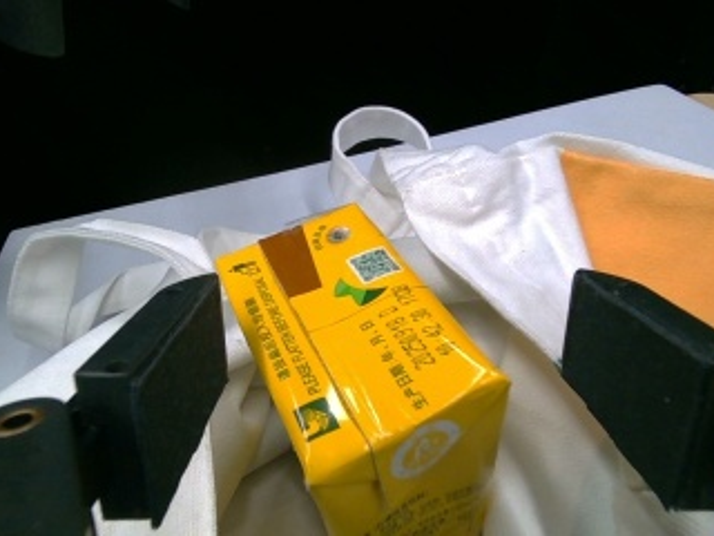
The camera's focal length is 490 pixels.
[request] What's the camera's distance to pixel (483,501)?
[reply] around 11.6 centimeters
[request] Quick sanity check: pixel (284,211) more than 24 centimeters out from the camera? Reply YES or NO.
[reply] YES
[request] depth of pixel (614,157)
[reply] around 17.3 centimeters
[request] which one closer to camera, pixel (197,512) or pixel (45,383)?
[reply] pixel (197,512)
[request] Tell me the distance from the viewpoint to pixel (188,284).
[reply] around 9.1 centimeters
[request] From the camera's point of view, is pixel (349,472) more than 4 centimeters away? Reply YES or NO.
[reply] YES
